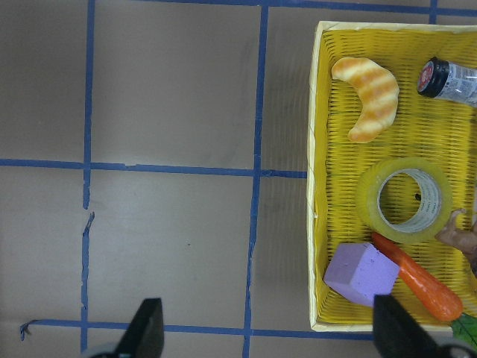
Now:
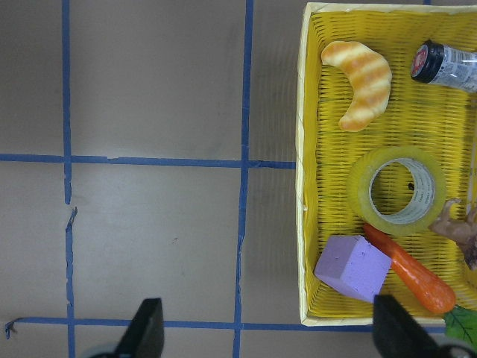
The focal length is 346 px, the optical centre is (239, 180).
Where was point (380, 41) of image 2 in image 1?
[388, 57]
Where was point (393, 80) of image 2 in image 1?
[400, 94]
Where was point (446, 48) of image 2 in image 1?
[451, 64]
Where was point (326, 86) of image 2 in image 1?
[336, 99]
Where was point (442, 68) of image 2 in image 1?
[447, 83]
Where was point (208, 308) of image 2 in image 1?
[218, 313]
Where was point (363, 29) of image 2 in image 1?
[371, 46]
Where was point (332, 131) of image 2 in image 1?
[341, 142]
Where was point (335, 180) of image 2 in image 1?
[344, 189]
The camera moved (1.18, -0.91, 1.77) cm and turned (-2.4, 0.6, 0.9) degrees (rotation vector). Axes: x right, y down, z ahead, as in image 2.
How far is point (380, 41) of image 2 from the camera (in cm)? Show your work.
Same point in image 1: (388, 57)
Lens distortion: small
Without the rotation = (388, 57) rotated by (2.4, -0.6, -0.9) degrees = (384, 39)
Shift in x = 384 − 380 = 4 px, too small to triangulate
Depth by eye ≈ 44.8 cm
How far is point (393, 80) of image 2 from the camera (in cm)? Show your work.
Same point in image 1: (400, 94)
Lens distortion: small
Without the rotation = (400, 94) rotated by (2.4, -0.6, -0.9) degrees = (396, 76)
Shift in y = 76 − 80 = -4 px, too small to triangulate
Depth by eye ≈ 45.8 cm
